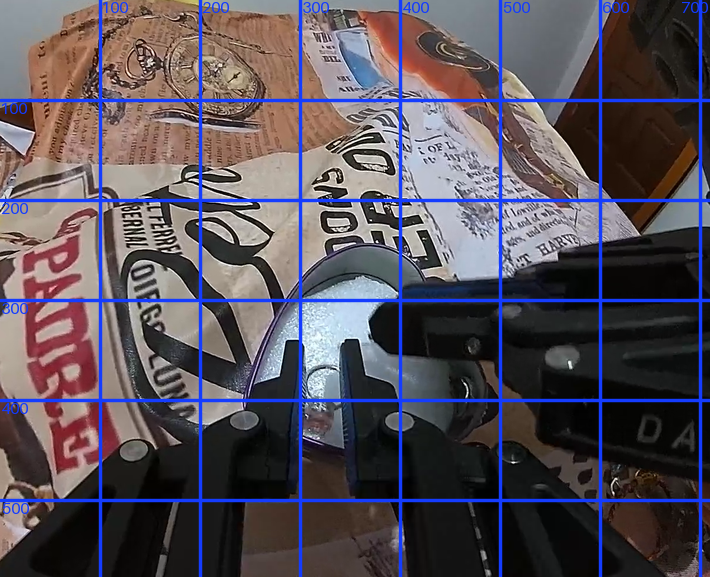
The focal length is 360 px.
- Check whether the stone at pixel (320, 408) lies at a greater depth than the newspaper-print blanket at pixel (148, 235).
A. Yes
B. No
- B.
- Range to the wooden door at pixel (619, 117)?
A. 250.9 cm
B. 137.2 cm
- B.
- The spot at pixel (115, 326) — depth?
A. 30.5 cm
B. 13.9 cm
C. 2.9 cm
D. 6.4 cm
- B.
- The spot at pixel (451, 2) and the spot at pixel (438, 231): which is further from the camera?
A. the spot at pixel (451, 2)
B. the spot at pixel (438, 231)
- A.
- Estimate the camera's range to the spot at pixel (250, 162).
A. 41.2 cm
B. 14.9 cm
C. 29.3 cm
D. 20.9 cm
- C.
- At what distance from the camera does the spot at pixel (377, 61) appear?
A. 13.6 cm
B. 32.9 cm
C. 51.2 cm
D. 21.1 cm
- C.
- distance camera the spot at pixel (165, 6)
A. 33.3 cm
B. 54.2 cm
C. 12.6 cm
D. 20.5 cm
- A.
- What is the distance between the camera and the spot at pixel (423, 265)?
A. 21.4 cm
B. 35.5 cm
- A.
